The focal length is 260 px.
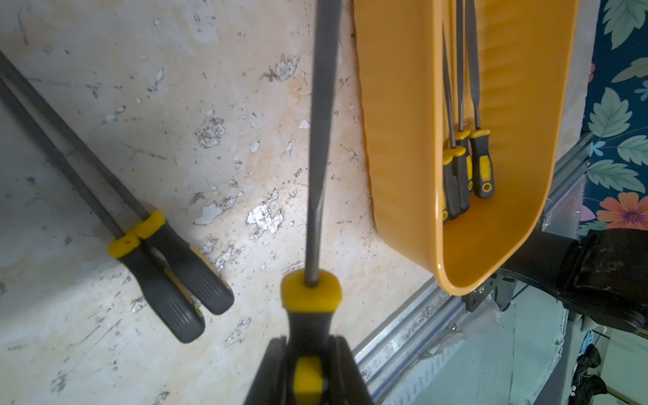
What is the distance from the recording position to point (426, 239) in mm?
158

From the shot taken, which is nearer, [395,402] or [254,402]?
[254,402]

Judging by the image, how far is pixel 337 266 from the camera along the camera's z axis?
0.204m

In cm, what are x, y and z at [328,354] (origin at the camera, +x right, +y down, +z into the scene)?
(0.1, 4.5, 8.2)

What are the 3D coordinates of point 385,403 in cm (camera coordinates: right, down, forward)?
(6.3, 19.6, 27.6)

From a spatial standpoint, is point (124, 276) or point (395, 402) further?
point (395, 402)

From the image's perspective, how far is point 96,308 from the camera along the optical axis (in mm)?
118

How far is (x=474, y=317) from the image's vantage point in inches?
13.01

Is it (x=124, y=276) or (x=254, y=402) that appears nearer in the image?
(x=254, y=402)

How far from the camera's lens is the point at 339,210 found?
193 millimetres

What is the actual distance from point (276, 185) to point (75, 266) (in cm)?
10.1

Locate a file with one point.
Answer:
[322, 129]

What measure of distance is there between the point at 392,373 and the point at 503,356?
300 millimetres

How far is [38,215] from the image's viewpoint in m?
0.101

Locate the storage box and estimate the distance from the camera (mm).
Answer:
[394,129], 158 mm

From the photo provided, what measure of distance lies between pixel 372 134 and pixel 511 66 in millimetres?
147

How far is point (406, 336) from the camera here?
0.919 feet

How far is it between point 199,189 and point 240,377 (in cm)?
12.3

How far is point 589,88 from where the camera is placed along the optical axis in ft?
1.565
